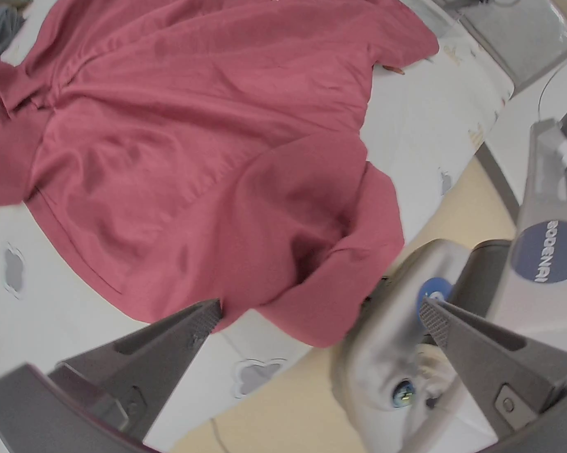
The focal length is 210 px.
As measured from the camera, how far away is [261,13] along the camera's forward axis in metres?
0.186

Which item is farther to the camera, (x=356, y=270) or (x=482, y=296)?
(x=482, y=296)

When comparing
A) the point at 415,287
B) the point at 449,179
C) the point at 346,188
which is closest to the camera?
the point at 346,188

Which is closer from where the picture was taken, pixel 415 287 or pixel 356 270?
pixel 356 270

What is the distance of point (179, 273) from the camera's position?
0.123 m

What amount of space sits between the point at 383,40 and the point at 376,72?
0.062 metres

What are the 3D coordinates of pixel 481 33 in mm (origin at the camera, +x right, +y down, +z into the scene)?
(669, -661, 345)

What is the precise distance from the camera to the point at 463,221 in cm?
68.2

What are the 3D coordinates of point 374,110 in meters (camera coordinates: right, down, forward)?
(0.097, -0.126, 0.197)

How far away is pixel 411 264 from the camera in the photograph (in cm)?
34.6

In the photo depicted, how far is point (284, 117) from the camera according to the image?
0.157m

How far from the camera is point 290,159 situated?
5.48 inches

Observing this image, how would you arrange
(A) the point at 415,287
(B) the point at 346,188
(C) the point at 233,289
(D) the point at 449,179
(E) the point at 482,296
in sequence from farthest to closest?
(A) the point at 415,287 → (D) the point at 449,179 → (E) the point at 482,296 → (B) the point at 346,188 → (C) the point at 233,289

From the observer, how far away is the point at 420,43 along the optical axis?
0.224 m

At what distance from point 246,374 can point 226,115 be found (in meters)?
0.188

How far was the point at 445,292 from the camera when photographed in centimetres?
30.1

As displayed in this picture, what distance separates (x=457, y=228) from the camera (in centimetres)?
66.9

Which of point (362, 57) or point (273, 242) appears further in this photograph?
point (362, 57)

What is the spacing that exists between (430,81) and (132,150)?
39.3 centimetres

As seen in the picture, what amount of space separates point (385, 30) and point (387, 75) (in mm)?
99

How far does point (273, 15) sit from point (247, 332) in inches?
13.07

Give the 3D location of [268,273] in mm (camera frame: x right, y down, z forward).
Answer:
(-9, 26, 117)

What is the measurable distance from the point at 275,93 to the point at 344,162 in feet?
0.298
